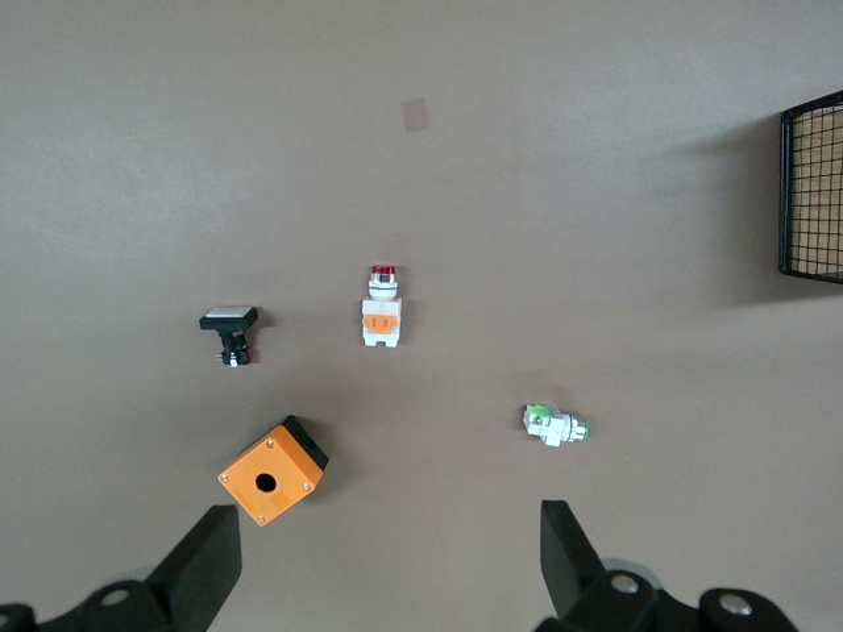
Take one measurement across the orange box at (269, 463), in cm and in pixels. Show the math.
True span ≈ 7.4 cm
Edges: (252, 444), (299, 499)
Span in the image = √((299 - 252)² + (499 - 444)²) = 72 px
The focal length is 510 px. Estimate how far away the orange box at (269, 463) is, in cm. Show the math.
Depth = focal length · true span / span in the image = 510 · 7.4 / 72 = 52.4 cm
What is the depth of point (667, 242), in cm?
51.5
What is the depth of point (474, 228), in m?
0.52
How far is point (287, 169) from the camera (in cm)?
51.8
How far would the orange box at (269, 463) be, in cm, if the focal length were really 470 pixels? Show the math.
Depth = focal length · true span / span in the image = 470 · 7.4 / 72 = 48.3 cm
